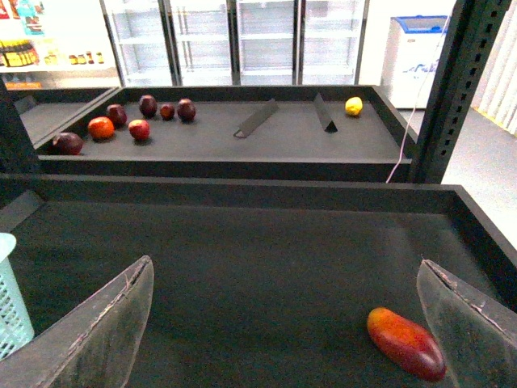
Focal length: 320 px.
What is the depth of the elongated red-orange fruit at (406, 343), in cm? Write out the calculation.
Physical size ≈ 6.7 cm
Edge pixels: (393, 361), (420, 326)
Size in pixels = sqrt((420 - 393)^2 + (361 - 326)^2) = 44 px
Depth = focal length * physical size / size in pixels = 320 * 6.7 / 44 = 48.7 cm
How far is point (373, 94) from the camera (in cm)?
144.4
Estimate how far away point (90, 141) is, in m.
1.135
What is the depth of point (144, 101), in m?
1.309
